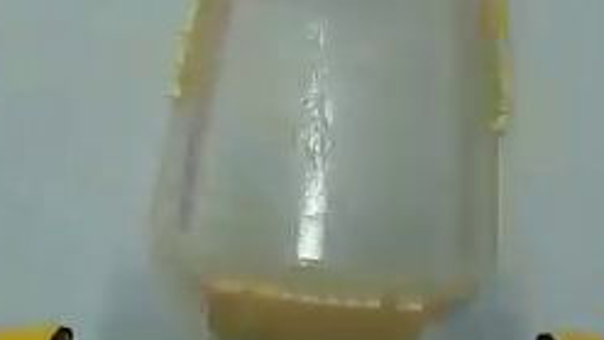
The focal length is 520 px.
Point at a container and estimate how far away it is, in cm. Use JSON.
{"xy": [326, 194], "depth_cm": 16.9}
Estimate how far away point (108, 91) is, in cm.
18.5
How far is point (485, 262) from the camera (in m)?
0.158
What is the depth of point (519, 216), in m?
0.164
